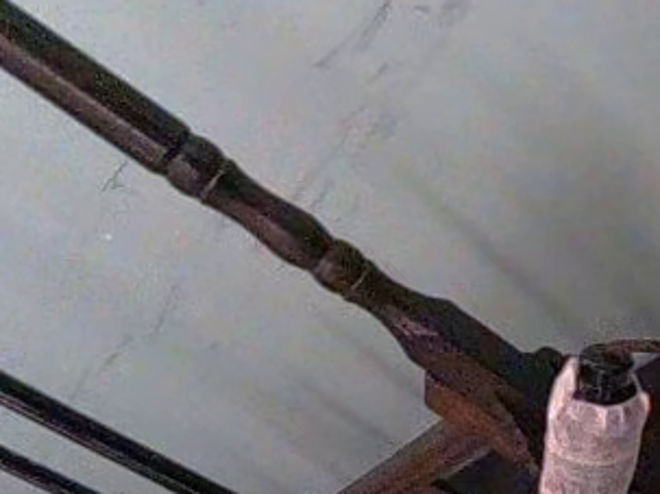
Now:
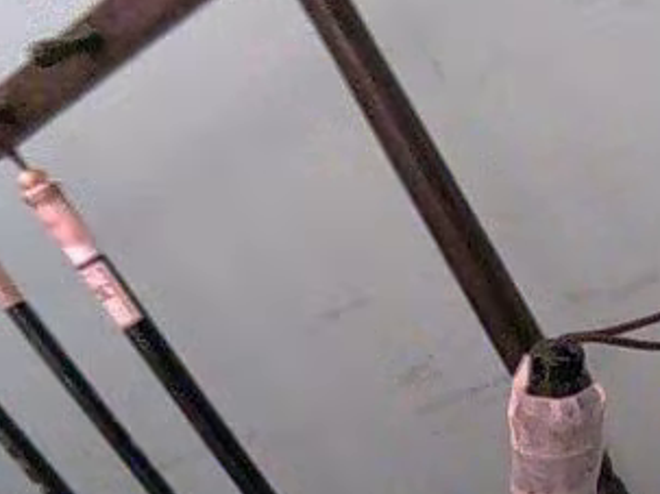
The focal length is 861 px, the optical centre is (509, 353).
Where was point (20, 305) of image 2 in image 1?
out of view
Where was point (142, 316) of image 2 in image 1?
out of view
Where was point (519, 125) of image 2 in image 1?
out of view
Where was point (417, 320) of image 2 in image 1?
hidden
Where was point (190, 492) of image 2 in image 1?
[110, 410]
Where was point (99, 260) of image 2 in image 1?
out of view
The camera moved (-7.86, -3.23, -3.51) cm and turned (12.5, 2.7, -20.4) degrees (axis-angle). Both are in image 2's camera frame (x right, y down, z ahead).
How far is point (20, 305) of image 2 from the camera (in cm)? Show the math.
Match in image 1: out of view, so can't triangulate
Depth by eye ≈ 26.4 cm
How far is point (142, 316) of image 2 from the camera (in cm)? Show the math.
Match in image 1: out of view, so can't triangulate
Depth by eye ≈ 25.0 cm
